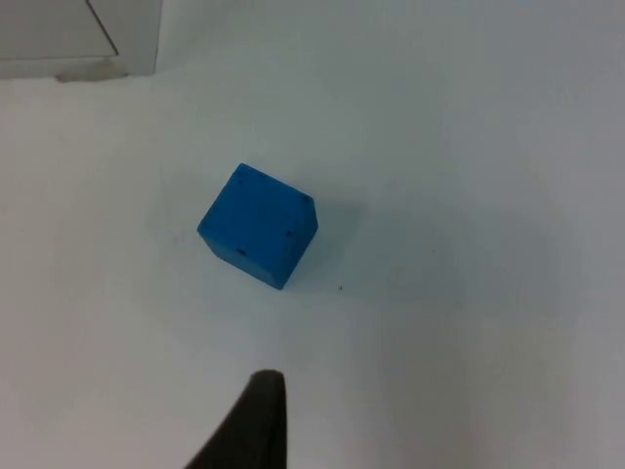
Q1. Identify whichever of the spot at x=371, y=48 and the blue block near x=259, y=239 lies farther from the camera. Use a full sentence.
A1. Comparing the spot at x=371, y=48 with the blue block near x=259, y=239, the object at greater depth is the spot at x=371, y=48.

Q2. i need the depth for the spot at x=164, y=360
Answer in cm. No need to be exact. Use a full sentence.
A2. The depth of the spot at x=164, y=360 is 36 centimeters.

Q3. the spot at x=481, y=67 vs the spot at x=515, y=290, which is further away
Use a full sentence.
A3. Of the spot at x=481, y=67 and the spot at x=515, y=290, the one sitting further away is the spot at x=481, y=67.

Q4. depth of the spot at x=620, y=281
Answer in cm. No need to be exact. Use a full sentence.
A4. The distance between the camera and the spot at x=620, y=281 comes out to 36 centimeters.

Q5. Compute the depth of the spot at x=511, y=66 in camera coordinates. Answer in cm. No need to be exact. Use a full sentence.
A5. Judging by eye, the spot at x=511, y=66 is 41 centimeters from the camera.

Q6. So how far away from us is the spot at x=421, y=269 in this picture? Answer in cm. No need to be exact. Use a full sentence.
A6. Measured from the camera, the spot at x=421, y=269 is 37 centimeters away.

